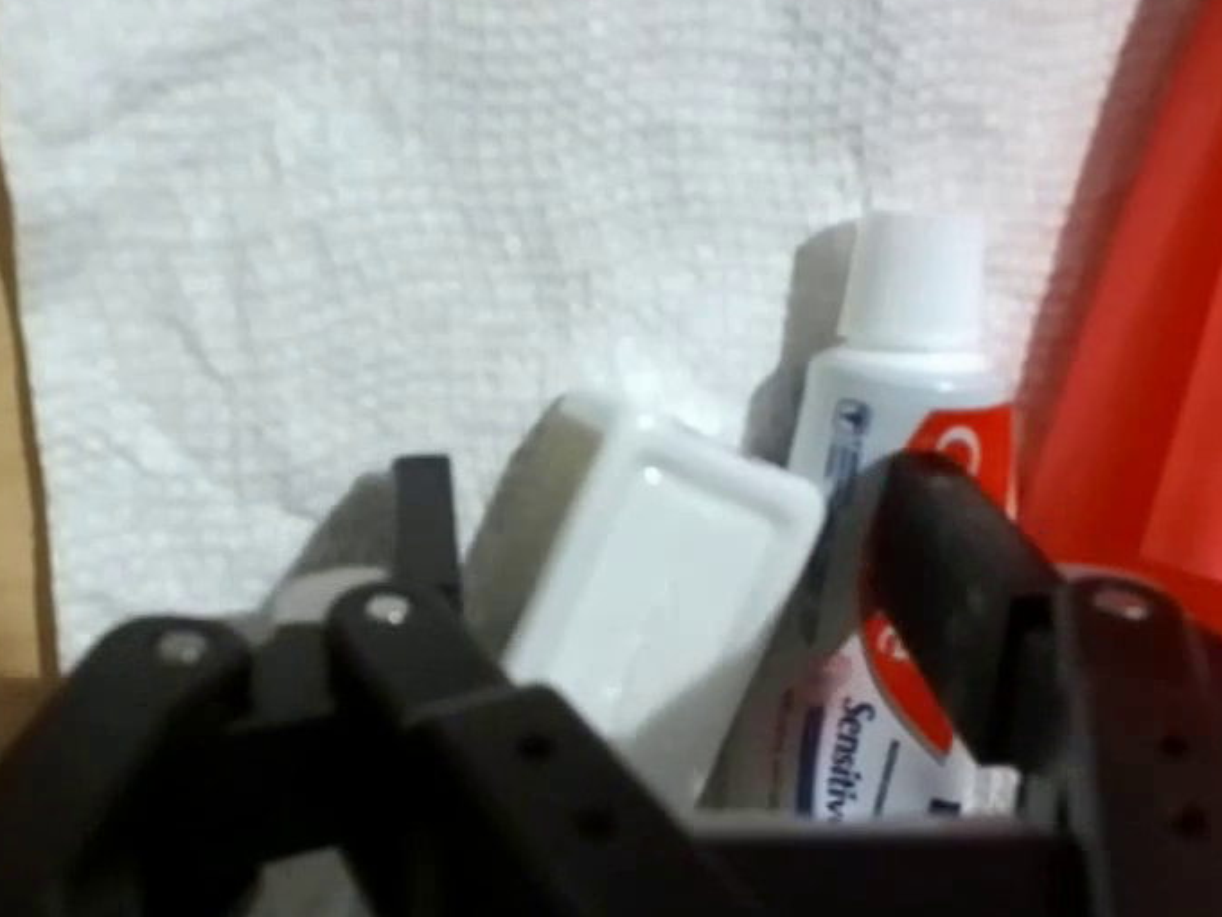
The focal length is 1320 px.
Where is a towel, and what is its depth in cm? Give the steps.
Position in the image: (399, 171)
Edge pixels: (19, 306), (1125, 172)
Size in pixels = √((1125 − 19)² + (306 − 172)²) = 1114 px
Real size ≈ 14.9 cm
Depth = focal length × real size ÷ size in pixels = 1320 × 14.9 ÷ 1114 = 17.7 cm
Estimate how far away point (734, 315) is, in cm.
17.3
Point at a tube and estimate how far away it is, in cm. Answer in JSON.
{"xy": [859, 756], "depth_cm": 16.8}
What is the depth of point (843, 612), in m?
0.167
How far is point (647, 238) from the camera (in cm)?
17.0
